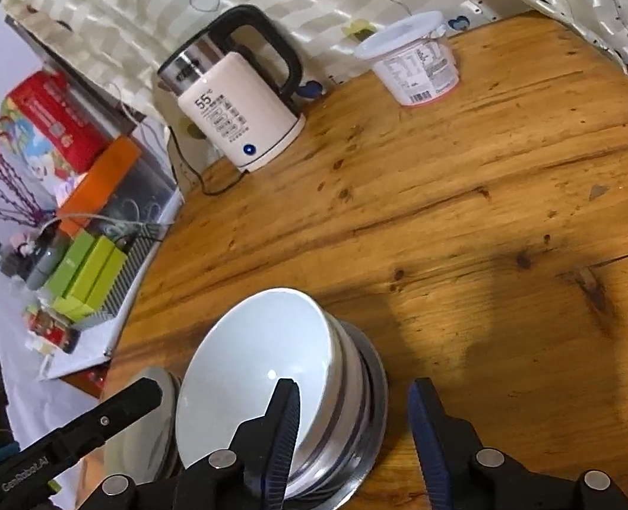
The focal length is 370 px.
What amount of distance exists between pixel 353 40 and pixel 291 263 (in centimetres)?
44.8

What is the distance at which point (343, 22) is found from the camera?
0.549 metres

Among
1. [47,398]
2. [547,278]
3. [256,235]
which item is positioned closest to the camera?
[547,278]

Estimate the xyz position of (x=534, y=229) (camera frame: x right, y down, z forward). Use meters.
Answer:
(0.143, -0.020, 0.208)

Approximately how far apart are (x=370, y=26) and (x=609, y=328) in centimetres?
60.7

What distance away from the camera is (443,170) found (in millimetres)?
301

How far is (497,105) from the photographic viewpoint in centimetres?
31.4

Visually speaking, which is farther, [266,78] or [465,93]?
[266,78]

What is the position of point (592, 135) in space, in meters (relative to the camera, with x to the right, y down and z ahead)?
(0.217, -0.103, 0.218)

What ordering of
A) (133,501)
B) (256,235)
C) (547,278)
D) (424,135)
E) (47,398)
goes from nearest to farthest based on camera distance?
(133,501)
(547,278)
(424,135)
(256,235)
(47,398)

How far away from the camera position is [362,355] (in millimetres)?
174

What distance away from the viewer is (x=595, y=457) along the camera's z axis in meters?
0.110

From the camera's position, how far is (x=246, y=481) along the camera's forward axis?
0.227 ft

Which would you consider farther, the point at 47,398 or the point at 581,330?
the point at 47,398

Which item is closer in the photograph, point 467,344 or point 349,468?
point 349,468

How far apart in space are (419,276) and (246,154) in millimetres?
412

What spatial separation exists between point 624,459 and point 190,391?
0.226 metres

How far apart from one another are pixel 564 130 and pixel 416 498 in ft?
0.968

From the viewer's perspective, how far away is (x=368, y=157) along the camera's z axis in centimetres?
39.0

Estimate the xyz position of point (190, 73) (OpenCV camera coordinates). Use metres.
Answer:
(-0.192, -0.281, 0.490)

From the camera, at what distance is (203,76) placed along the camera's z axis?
488mm

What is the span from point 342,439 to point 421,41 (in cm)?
37.7

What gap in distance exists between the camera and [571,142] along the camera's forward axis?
228 mm
